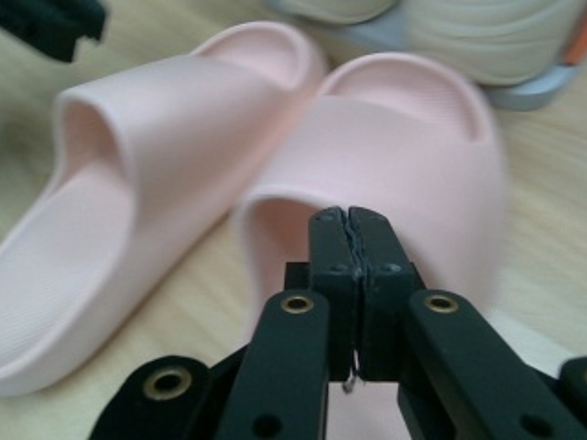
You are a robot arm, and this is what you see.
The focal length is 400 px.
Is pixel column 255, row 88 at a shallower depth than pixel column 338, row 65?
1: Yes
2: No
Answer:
1
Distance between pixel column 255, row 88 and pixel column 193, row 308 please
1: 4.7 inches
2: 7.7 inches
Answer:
1
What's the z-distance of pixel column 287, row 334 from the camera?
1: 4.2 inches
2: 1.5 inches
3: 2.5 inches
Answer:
3
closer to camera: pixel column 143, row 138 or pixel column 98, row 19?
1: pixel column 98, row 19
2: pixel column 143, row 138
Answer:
2
